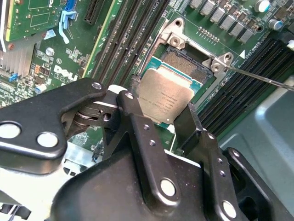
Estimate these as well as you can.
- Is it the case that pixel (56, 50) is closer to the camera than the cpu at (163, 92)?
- no
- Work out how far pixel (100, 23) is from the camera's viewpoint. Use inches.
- about 6.2 inches
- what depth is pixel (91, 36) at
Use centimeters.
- about 16.5 centimeters
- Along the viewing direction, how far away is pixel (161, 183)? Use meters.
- about 0.061 meters
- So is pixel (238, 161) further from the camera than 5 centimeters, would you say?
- yes
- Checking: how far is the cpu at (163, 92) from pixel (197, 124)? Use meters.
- about 0.035 meters
